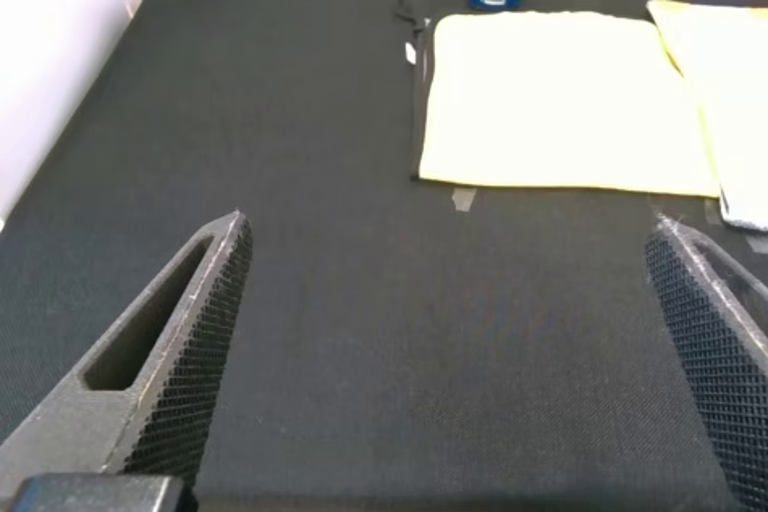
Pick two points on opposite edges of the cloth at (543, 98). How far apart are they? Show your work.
Physical size ≈ 25.8 cm
Opposite edges: (428, 93), (694, 106)
Size in pixels = √((694 - 428)² + (106 - 93)²) = 266 px
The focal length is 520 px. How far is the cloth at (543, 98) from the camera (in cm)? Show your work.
Depth = focal length × physical size / size in pixels = 520 × 25.8 / 266 = 50.4 cm
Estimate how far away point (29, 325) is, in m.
0.344
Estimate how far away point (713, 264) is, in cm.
10.3
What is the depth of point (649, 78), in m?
0.524
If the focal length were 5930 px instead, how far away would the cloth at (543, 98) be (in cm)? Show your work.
Depth = focal length × physical size / size in pixels = 5930 × 25.8 / 266 = 575.2 cm
